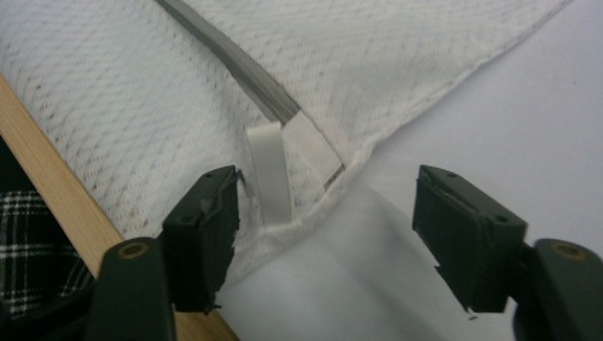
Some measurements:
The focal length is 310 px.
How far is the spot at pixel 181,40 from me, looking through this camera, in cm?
roughly 16.3 centimetres

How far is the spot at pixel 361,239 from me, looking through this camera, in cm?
roughly 13.6 centimetres

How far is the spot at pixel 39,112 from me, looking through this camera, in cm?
roughly 15.6 centimetres

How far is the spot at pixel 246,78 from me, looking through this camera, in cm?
roughly 13.8 centimetres

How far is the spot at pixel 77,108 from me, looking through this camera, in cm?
roughly 15.1 centimetres

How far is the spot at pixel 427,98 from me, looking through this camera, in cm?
roughly 13.8 centimetres

